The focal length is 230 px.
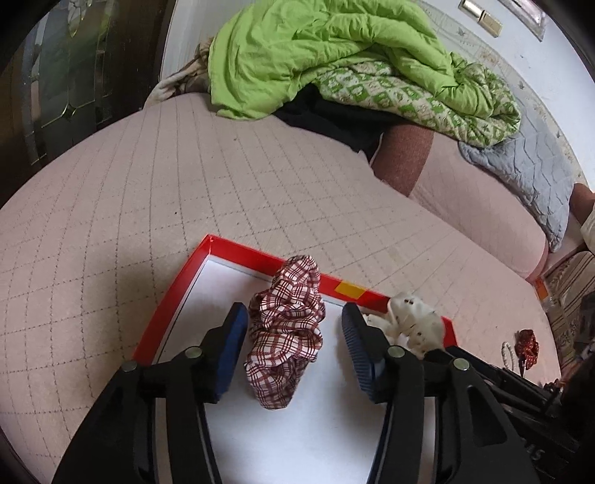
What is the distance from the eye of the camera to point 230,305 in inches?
6.45

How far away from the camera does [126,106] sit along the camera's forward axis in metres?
0.536

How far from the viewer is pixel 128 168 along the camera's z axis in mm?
230

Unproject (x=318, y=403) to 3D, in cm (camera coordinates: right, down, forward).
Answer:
(1.6, 10.7, 13.2)

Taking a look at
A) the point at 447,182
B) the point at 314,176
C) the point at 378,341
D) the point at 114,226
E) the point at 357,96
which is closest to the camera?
the point at 378,341

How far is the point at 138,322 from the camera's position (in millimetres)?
132

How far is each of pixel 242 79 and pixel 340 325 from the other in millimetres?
455

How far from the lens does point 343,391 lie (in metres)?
0.143

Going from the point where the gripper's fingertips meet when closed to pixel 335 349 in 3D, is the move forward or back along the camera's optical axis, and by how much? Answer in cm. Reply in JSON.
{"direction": "forward", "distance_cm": 3.4}

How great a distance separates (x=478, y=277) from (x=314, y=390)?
1.381ft

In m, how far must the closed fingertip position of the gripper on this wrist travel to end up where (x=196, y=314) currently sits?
0.075

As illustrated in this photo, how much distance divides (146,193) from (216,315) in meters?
0.169

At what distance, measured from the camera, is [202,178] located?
26.0cm

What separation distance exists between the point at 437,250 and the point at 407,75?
415 millimetres

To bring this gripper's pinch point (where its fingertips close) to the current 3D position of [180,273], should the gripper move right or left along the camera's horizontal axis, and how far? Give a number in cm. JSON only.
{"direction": "left", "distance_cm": 7.7}

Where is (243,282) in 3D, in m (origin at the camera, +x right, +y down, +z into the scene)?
(-0.042, 0.027, 0.181)

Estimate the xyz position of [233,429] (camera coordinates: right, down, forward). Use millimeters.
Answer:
(-38, 110, 104)

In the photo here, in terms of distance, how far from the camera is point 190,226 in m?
0.206

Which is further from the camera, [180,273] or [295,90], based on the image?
[295,90]

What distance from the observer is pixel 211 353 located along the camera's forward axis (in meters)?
0.076

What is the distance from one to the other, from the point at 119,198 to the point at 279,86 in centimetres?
36.8

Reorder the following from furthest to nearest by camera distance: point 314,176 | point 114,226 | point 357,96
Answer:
1. point 357,96
2. point 314,176
3. point 114,226

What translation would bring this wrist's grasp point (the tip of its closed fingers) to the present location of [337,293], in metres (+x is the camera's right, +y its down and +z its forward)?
(0.036, 0.003, 0.061)

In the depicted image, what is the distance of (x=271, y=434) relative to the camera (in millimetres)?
108

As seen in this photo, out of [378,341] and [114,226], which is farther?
[114,226]

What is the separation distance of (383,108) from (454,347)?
1.574 ft

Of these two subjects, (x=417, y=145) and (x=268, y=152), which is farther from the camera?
(x=417, y=145)
